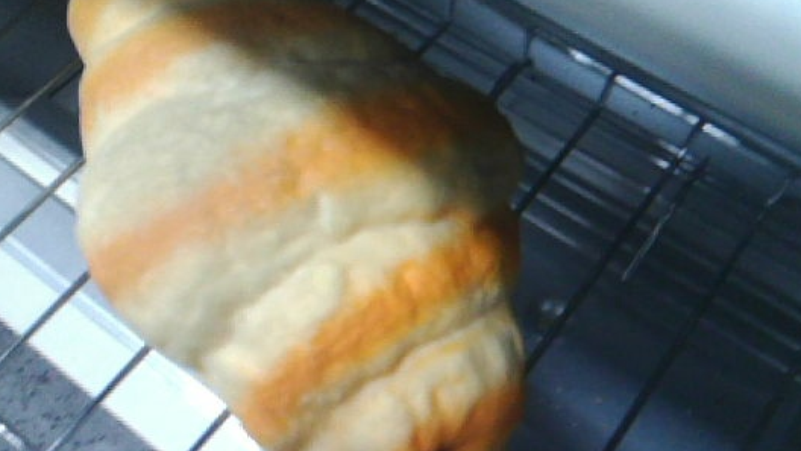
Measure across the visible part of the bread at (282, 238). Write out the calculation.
Actual size ≈ 7.2 cm
Opposite edges: (79, 238), (518, 238)
Apparent size = 518 − 79 = 439 px
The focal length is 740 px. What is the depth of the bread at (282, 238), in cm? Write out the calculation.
Depth = focal length × actual size / apparent size = 740 × 7.2 / 439 = 12.1 cm
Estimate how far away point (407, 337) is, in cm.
11.4
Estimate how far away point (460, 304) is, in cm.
11.8
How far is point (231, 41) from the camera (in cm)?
12.7
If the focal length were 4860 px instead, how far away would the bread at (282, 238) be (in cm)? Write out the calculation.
Depth = focal length × actual size / apparent size = 4860 × 7.2 / 439 = 79.7 cm
